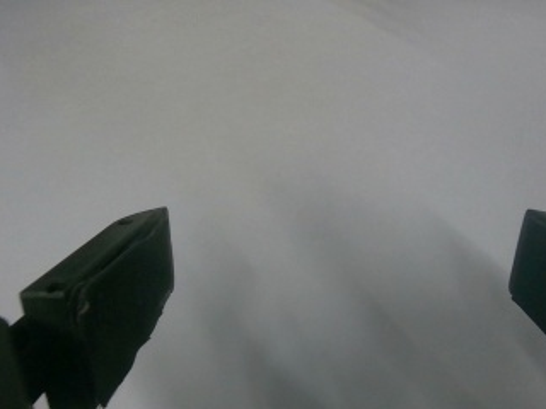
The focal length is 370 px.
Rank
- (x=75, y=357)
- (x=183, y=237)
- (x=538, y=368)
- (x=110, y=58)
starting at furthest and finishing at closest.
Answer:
(x=110, y=58), (x=183, y=237), (x=538, y=368), (x=75, y=357)

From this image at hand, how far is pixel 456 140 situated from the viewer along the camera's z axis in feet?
0.552

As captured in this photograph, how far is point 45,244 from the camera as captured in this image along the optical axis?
0.155 meters

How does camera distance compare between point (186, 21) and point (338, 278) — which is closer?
point (338, 278)

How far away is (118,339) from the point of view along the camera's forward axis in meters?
0.072

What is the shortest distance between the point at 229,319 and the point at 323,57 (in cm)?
15.1

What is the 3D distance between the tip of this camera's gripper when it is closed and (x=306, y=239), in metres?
0.037

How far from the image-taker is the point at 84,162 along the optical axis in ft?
0.581

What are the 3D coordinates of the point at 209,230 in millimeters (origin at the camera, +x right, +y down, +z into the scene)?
(-26, 11, 153)

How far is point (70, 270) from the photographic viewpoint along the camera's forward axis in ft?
0.221

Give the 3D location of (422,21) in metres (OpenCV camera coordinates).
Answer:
(0.092, -0.112, 0.219)

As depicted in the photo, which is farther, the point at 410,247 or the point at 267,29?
the point at 267,29

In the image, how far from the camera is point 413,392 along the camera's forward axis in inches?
4.55

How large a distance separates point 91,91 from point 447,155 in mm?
184

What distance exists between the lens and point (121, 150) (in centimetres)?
17.9

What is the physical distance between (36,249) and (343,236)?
123 mm

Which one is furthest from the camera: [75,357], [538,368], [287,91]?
[287,91]

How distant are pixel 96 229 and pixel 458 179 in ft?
0.507

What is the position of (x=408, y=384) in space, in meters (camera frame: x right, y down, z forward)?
(0.044, 0.059, 0.117)

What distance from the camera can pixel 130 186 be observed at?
168 mm

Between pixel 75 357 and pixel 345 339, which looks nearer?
pixel 75 357

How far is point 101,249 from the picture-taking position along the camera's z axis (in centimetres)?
7.4

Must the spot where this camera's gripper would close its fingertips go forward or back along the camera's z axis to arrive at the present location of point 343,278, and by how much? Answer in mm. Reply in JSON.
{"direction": "forward", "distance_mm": 26}

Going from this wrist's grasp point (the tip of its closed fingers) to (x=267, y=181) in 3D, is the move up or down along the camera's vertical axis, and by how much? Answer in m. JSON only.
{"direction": "up", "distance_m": 0.019}

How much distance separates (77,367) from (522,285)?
94 mm

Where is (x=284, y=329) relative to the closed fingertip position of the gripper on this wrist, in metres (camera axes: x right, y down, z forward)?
(-0.014, 0.035, 0.018)

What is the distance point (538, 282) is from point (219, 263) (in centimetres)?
10.4
